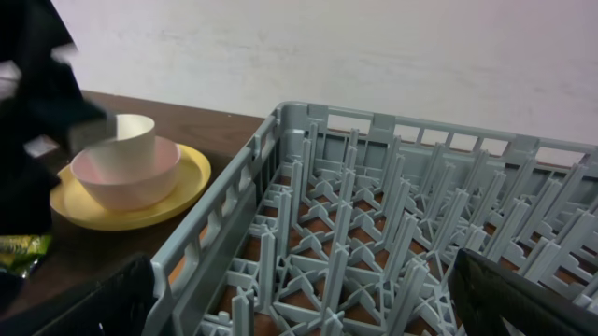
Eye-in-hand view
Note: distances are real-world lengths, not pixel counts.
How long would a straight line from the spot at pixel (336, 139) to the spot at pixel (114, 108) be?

46.9 centimetres

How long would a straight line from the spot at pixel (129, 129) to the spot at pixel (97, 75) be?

43.0 centimetres

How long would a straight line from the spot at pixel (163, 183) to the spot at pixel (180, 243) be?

18.0 centimetres

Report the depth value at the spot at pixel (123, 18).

59.5 centimetres

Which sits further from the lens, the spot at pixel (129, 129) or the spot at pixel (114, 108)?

the spot at pixel (114, 108)

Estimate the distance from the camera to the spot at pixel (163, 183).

35.2 centimetres

